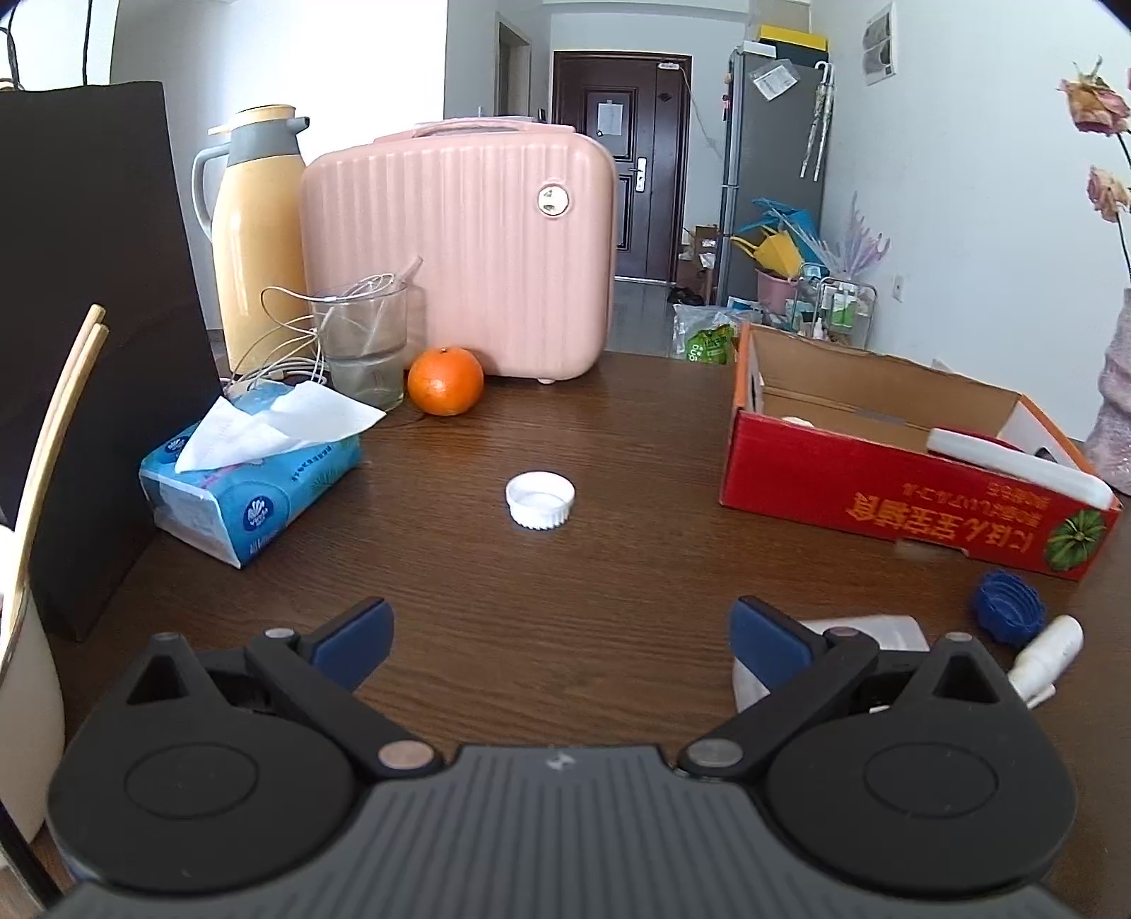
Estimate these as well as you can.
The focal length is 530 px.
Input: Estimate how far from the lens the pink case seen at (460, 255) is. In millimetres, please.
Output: Approx. 429 mm
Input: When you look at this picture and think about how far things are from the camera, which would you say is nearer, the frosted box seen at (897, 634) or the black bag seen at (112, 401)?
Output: The frosted box
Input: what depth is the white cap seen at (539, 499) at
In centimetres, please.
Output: Approx. 32.1 cm
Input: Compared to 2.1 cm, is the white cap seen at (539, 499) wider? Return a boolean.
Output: True
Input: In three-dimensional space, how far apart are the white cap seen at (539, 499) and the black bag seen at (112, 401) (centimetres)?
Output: Approx. 28.7 cm
